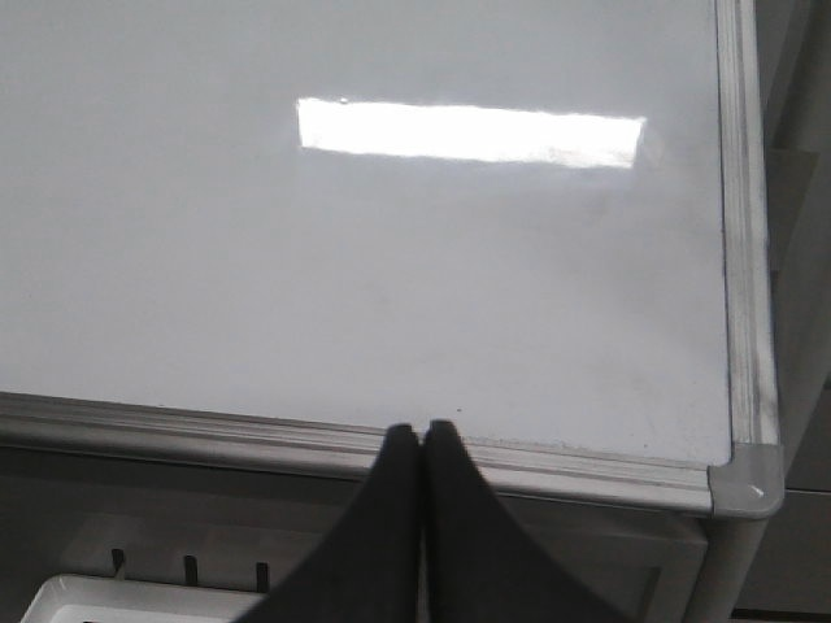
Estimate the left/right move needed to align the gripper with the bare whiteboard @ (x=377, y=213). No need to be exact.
The left/right displacement of the bare whiteboard @ (x=377, y=213) relative to the tool tip is 2 cm left.
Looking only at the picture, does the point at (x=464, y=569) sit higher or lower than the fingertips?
The point at (x=464, y=569) is lower in the picture.
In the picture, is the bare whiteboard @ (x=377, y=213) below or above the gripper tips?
In the picture, the bare whiteboard @ (x=377, y=213) is above the gripper tips.
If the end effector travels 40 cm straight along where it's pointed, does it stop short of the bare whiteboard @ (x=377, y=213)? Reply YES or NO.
NO.
